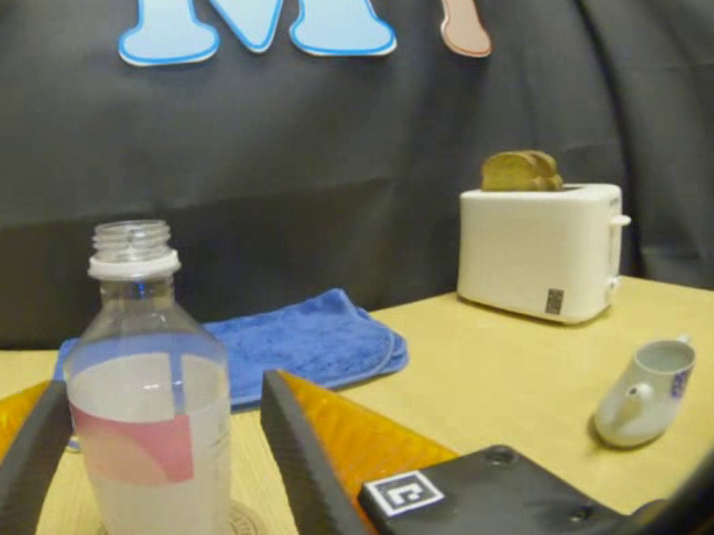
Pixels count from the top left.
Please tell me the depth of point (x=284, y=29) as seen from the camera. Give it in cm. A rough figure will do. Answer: about 47 cm
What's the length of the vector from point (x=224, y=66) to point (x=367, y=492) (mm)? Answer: about 503 mm
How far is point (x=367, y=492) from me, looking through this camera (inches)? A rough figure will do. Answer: about 4 in
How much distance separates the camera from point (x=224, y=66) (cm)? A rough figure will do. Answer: about 44 cm
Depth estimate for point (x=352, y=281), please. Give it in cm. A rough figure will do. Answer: about 60 cm
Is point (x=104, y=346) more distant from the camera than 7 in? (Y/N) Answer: N
